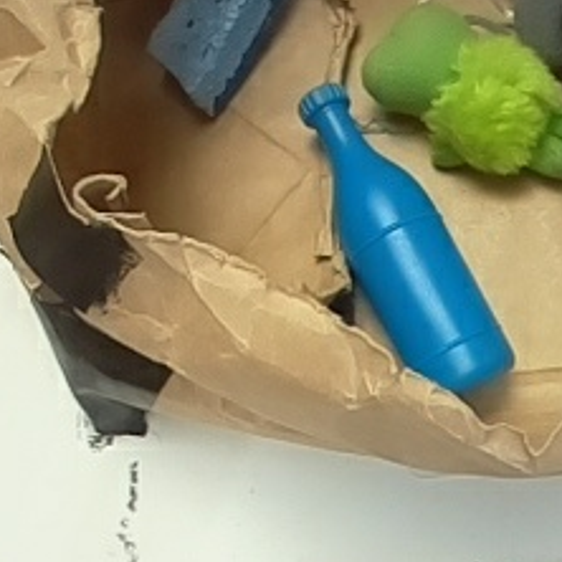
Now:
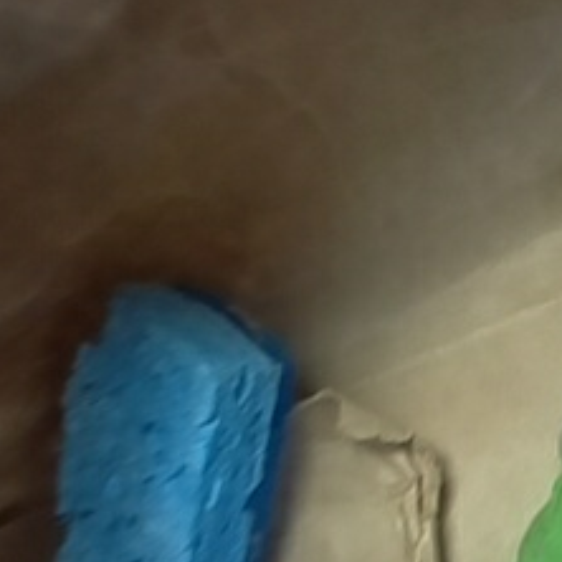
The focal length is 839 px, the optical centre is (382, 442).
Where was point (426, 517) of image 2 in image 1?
[344, 40]
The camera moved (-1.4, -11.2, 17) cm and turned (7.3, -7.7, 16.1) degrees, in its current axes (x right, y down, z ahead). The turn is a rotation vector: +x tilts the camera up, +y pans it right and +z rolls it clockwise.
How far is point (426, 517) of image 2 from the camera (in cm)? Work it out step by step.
Same point in image 1: (344, 40)
Lens distortion: too large to triangulate
Estimated depth ~ 13.9 cm
